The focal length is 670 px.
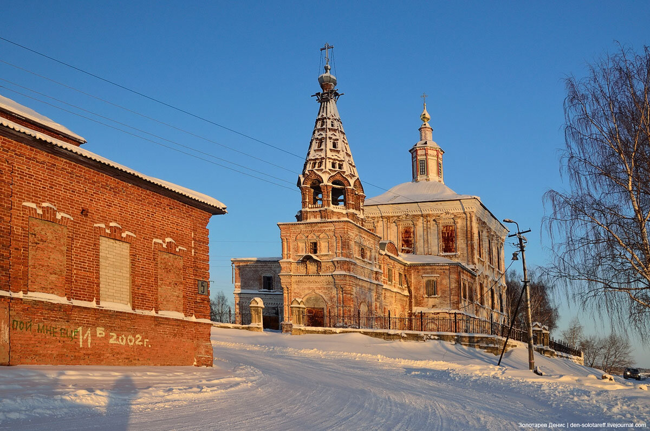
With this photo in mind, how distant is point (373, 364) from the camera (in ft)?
81.5

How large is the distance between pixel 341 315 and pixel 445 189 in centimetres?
2183

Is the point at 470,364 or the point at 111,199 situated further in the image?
the point at 470,364

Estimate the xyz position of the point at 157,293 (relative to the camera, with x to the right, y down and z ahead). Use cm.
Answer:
(-419, 196, 1678)

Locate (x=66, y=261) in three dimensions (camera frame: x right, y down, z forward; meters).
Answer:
(-5.41, 0.95, 14.01)

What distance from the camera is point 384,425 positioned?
33.4ft

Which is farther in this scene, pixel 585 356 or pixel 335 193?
pixel 585 356

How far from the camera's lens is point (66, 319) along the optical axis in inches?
541

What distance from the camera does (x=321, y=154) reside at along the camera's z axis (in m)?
41.8

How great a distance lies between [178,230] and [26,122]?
4559 mm

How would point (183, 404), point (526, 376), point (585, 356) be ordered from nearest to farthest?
1. point (183, 404)
2. point (526, 376)
3. point (585, 356)

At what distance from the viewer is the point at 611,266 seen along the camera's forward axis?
56.9 feet

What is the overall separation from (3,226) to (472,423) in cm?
912

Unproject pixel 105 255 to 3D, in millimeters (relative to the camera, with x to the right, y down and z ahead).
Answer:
(-5001, 915, 15258)

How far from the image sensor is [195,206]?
1850cm

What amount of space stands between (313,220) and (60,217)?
27.1m

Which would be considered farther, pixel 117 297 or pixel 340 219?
pixel 340 219

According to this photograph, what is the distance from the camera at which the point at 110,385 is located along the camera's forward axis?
1185cm

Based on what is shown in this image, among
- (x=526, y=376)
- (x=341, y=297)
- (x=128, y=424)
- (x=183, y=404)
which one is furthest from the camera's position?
(x=341, y=297)

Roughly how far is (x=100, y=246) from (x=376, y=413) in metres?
7.51

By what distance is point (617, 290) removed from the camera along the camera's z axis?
57.2 ft

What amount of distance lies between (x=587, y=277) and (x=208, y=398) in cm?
1071

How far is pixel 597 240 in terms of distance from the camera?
17.4m
